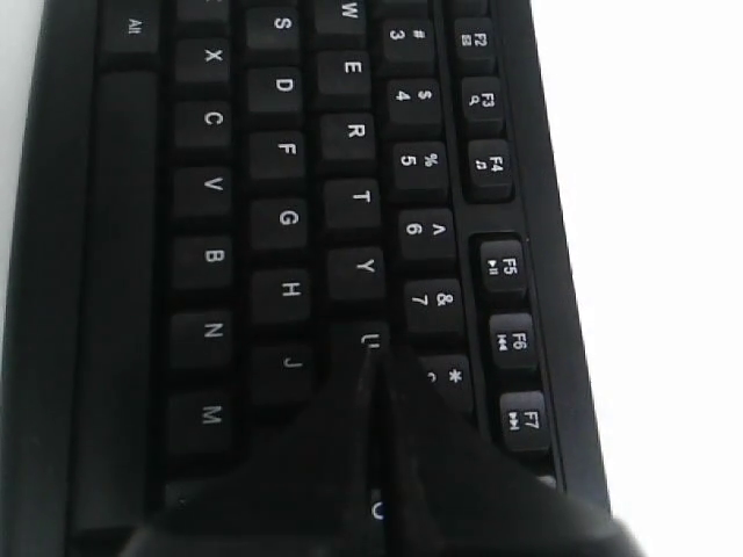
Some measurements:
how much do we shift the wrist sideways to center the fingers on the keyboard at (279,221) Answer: I'd say 2.4 cm to the left.
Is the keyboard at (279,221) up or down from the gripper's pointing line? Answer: It's up in the gripper's frame.
